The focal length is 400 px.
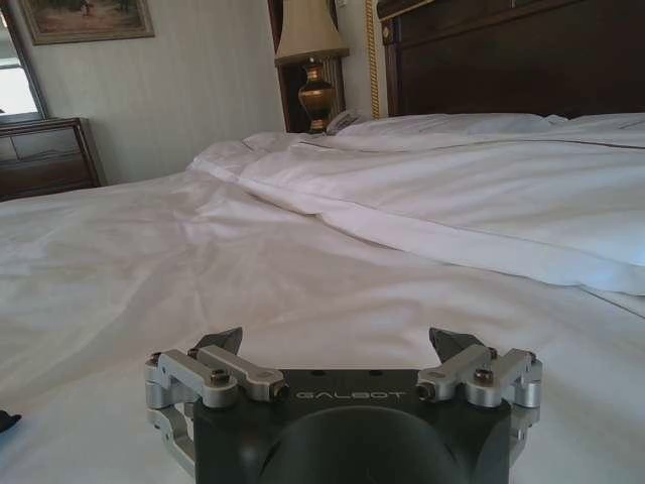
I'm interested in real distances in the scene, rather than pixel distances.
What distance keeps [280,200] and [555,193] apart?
19.81 inches

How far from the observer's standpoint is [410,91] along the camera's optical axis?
5.836ft

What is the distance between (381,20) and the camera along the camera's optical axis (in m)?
1.780

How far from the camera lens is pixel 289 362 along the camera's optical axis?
313 millimetres

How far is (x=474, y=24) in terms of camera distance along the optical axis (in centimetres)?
137.9

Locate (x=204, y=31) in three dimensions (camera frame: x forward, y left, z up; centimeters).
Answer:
(305.8, 88.6, 167.4)

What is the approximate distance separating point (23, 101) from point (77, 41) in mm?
556

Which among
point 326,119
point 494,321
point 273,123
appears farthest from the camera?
point 273,123

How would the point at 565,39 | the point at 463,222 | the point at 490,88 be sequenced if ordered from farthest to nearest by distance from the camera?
the point at 490,88, the point at 565,39, the point at 463,222

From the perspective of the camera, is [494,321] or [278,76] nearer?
[494,321]

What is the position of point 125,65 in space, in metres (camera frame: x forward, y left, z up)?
(2.911, 1.428, 1.347)

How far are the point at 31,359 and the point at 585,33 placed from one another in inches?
55.45

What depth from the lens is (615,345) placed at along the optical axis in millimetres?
268

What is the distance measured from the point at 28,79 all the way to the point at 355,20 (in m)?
2.255

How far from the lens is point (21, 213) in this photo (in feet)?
3.314

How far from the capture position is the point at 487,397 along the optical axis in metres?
0.118

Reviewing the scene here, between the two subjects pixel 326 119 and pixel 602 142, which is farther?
pixel 326 119

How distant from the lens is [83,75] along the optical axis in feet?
9.265

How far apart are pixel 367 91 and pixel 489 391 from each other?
2244 millimetres

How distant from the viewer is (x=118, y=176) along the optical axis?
10.131ft

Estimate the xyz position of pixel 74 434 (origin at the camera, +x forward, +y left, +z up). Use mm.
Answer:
(269, 167, -129)

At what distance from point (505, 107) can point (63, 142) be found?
8.394ft

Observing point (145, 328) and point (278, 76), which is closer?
point (145, 328)
